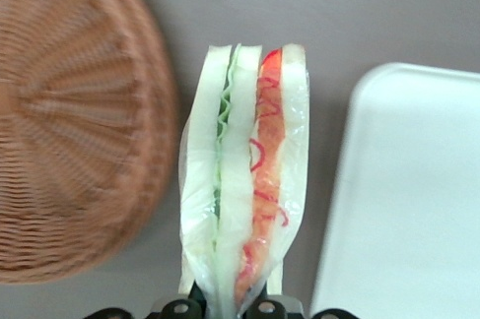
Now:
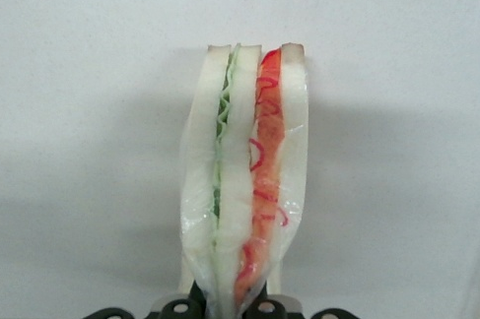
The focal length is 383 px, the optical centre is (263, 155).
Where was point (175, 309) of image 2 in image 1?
on the gripper
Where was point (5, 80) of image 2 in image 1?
[413, 179]
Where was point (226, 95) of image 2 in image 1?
moved
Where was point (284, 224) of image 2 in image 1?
moved
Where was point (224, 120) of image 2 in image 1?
moved
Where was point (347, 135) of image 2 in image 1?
out of view
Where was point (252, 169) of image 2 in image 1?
moved
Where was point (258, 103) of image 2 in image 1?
moved
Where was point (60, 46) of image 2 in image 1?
[452, 160]
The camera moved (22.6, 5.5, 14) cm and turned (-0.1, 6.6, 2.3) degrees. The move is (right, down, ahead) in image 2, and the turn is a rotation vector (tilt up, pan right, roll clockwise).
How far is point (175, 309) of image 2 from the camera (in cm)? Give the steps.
In image 1: it moves with the camera, so can't triangulate
Depth ≈ 11.6 cm
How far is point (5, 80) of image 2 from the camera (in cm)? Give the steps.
In image 1: (413, 179)
Lens distortion: small
Corrected for the turn = (413, 179) rotated by (0.1, -6.6, -2.3) degrees = (365, 173)
Disparity in x = 365 - 5 = 360 px
Pixels from centre = 365 - 263 = 102 px
Depth = (focal length × move right - pixels from centre × move ahead) / disparity = (383 × 22.6 - 102 × 14) / 360 = (8655.8 - 1428) / 360 = 7227.8 / 360 = 20.1 cm
